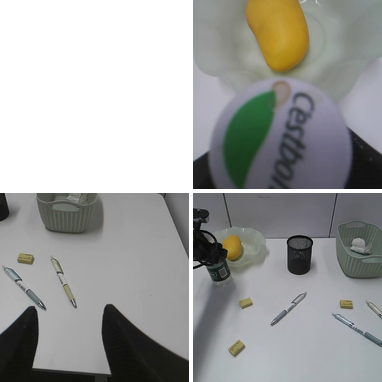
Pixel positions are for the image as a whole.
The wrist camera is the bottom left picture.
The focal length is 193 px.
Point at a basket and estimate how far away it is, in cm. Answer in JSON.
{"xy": [64, 218], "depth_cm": 46.8}
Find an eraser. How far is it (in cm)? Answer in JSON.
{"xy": [25, 258], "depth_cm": 43.9}
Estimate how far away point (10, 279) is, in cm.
41.4
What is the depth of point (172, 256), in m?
0.479
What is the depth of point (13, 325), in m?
0.093
